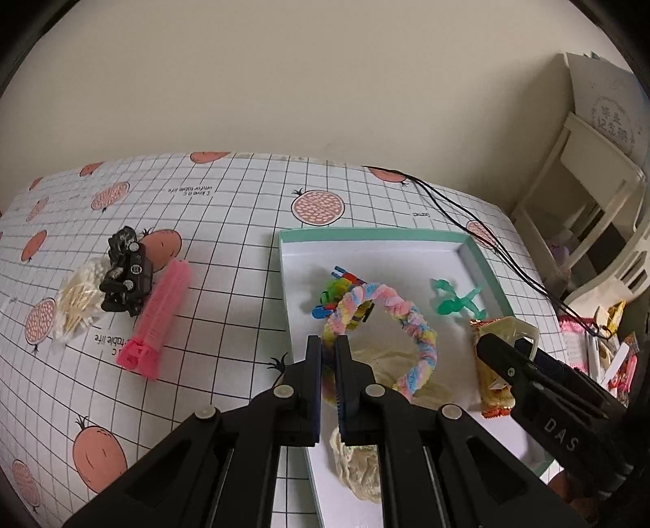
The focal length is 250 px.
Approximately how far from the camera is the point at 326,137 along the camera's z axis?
0.38 m

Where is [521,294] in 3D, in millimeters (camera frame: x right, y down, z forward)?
(280, 22, 273)

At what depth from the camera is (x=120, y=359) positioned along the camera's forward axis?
5.23 inches

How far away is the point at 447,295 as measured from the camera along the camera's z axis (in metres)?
0.24

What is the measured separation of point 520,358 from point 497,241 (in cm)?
28.5

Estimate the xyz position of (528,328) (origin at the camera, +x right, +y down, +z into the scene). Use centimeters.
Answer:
(14.4, 3.5, 13.0)

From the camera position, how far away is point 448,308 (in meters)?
0.22

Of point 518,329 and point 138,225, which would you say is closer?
point 518,329

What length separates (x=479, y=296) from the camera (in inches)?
9.91

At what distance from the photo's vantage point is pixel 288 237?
0.22m

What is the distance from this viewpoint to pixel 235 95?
1.002 ft

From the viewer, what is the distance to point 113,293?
156mm

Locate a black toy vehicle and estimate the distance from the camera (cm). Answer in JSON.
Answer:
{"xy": [127, 272], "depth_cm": 16.6}

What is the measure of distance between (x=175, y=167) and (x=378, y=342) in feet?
1.23

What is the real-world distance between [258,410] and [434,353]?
0.10 metres

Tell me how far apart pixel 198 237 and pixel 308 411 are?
229 millimetres

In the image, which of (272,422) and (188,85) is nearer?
(272,422)

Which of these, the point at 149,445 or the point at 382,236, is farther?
the point at 382,236

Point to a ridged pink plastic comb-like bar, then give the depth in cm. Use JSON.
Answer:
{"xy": [159, 312], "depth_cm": 16.3}
